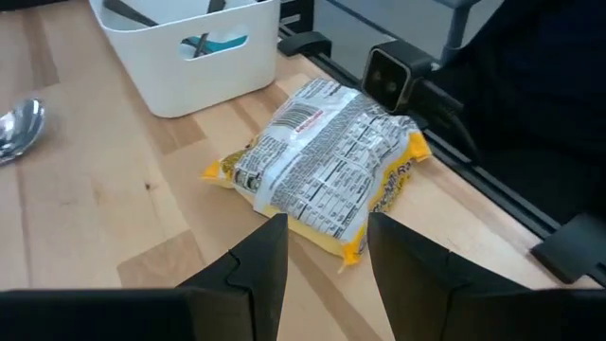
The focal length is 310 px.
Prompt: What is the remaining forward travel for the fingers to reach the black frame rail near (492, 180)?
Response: About 12.1 cm

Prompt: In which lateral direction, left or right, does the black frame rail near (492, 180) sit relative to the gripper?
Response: Right

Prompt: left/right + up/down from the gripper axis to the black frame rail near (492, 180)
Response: Right 13.3 cm, down 2.9 cm

